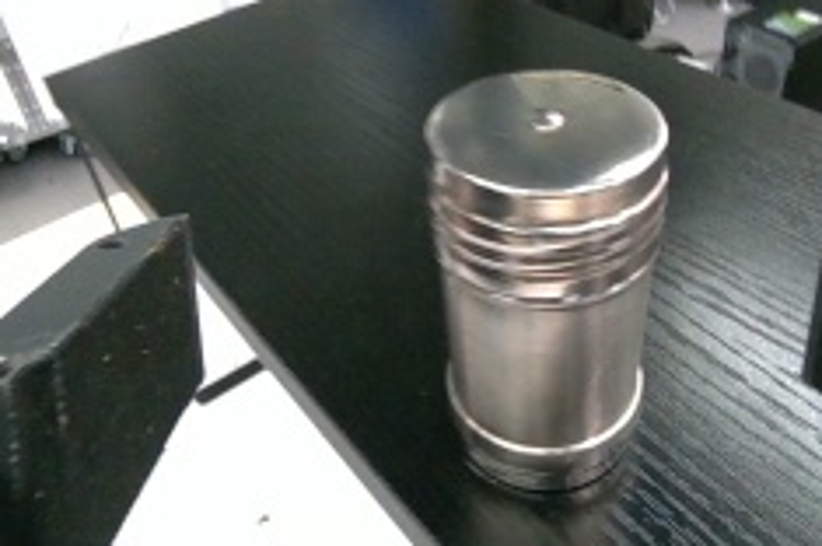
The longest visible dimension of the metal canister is three inches.
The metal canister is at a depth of five inches.
